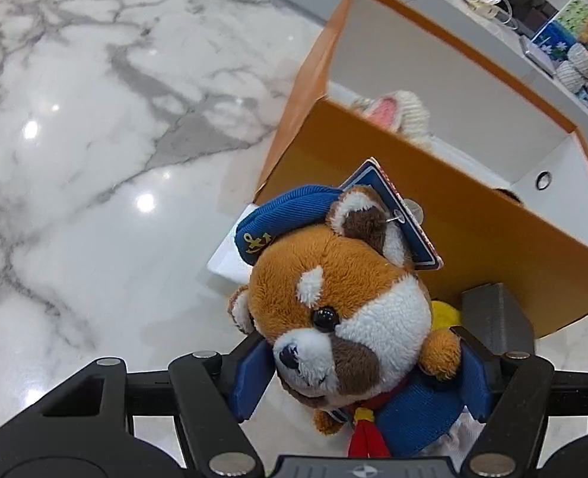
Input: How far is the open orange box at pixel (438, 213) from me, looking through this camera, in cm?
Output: 26.1
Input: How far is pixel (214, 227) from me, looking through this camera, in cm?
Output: 29.2
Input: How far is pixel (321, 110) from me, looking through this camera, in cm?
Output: 22.3
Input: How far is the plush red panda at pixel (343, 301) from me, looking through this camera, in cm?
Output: 12.0
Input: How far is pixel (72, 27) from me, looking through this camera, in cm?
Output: 33.5
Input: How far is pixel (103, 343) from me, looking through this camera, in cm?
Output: 22.2
